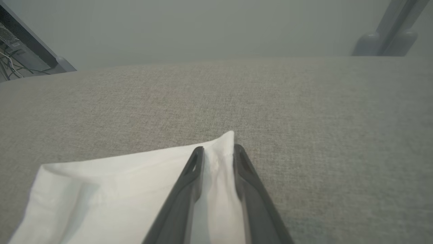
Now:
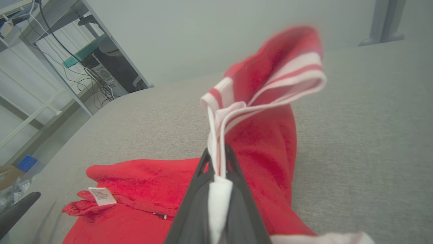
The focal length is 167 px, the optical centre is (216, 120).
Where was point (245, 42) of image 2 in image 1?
[199, 16]
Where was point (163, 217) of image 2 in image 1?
out of view
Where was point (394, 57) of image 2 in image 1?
out of view
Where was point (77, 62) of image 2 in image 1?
out of view
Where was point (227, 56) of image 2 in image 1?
[171, 33]
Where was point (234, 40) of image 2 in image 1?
[181, 9]
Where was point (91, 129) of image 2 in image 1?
out of view
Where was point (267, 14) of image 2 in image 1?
out of view
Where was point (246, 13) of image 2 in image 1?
out of view
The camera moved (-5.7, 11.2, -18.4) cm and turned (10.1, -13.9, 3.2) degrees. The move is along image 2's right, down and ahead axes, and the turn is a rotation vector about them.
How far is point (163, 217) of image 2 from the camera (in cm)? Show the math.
Same point in image 1: out of view, so can't triangulate
Estimated depth ≈ 18.1 cm
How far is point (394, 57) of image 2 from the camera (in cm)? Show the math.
Same point in image 1: out of view, so can't triangulate
Estimated depth ≈ 23.1 cm
